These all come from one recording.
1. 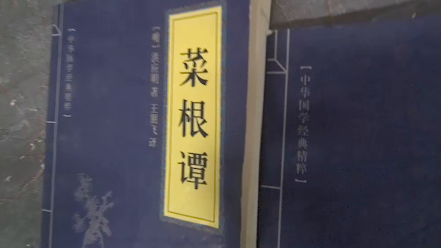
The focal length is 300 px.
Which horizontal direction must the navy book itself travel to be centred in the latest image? Right.
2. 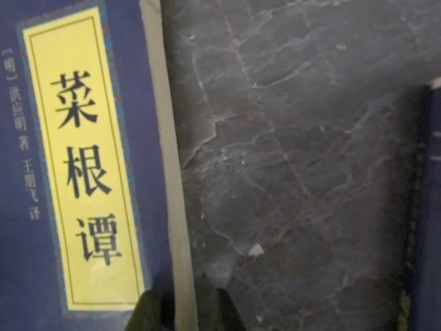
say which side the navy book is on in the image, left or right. Left.
